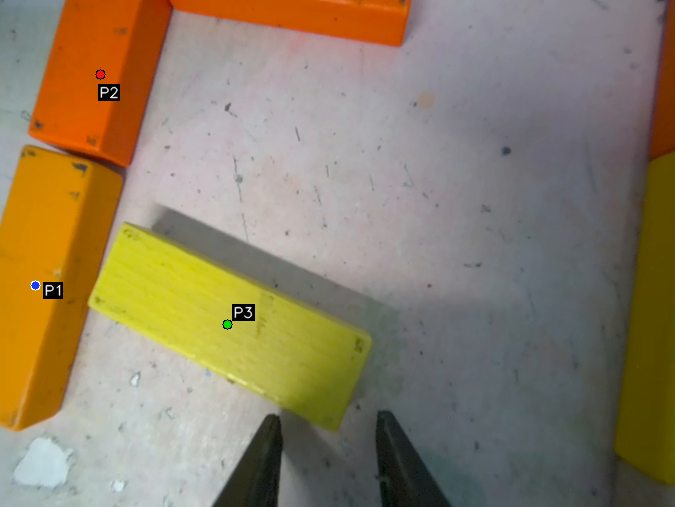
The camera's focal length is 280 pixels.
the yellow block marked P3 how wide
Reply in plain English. Looks like 2.9 cm.
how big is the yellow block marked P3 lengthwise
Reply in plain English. 8.7 cm, roughly.
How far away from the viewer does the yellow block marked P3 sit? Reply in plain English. Close to 8.9 cm.
